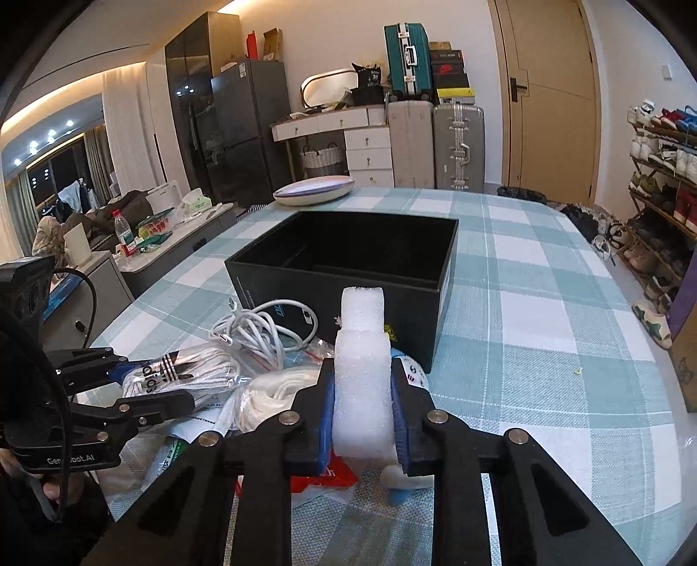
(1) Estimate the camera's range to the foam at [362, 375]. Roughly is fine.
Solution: 4in.
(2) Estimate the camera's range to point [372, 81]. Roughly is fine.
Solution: 55in.
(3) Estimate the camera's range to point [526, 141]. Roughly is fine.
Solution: 63in.
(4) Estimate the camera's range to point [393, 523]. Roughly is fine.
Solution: 4in.
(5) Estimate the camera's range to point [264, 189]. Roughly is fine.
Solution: 85in.
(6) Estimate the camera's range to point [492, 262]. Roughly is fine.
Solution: 12in.
